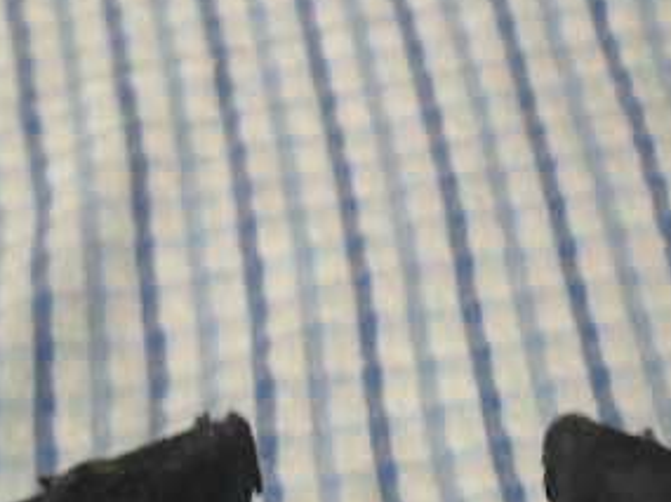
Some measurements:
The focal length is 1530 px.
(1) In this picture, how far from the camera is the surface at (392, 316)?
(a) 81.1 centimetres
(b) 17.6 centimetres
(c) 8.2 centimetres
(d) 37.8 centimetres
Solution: (d) 37.8 centimetres
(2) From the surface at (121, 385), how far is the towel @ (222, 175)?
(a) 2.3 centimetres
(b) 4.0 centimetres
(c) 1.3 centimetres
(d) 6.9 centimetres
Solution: (d) 6.9 centimetres
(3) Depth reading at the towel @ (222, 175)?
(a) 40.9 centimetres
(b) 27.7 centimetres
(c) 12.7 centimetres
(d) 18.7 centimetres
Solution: (a) 40.9 centimetres
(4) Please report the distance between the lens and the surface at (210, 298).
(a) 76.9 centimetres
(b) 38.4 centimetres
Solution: (b) 38.4 centimetres
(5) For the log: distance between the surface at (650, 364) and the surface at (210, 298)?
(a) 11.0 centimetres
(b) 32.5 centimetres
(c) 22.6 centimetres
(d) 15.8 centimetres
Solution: (a) 11.0 centimetres
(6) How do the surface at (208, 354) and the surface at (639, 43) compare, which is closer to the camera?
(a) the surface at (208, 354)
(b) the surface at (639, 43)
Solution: (a) the surface at (208, 354)
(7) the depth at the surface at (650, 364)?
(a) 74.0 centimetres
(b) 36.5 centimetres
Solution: (b) 36.5 centimetres
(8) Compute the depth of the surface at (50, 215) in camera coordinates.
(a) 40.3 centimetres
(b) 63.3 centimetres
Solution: (a) 40.3 centimetres
